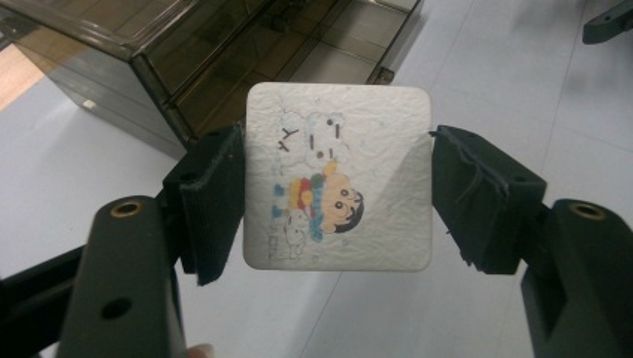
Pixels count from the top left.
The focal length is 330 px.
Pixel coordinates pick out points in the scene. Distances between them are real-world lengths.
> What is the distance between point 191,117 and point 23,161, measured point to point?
around 15.9 cm
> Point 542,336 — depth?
around 6.5 cm
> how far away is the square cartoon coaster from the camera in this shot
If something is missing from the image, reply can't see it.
around 10.6 cm
